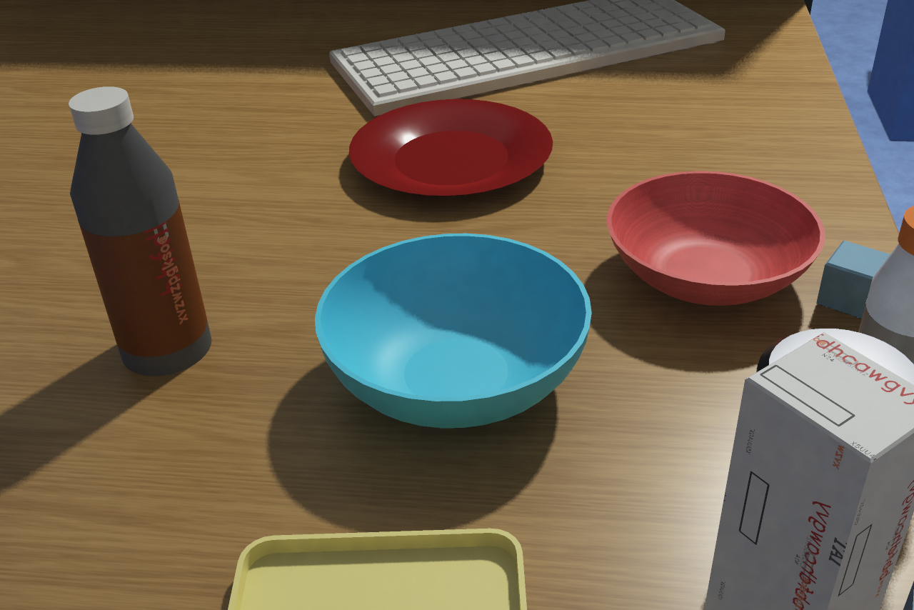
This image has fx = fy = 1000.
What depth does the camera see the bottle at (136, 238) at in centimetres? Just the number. 54.2
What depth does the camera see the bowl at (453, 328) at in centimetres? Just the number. 61.7
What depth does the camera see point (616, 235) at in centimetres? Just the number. 64.7
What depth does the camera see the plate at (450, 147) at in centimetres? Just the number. 80.8
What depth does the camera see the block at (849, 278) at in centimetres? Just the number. 60.6
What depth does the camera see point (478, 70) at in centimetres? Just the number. 89.5
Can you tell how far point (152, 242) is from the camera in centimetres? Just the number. 54.8
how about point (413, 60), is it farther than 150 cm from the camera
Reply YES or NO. NO.
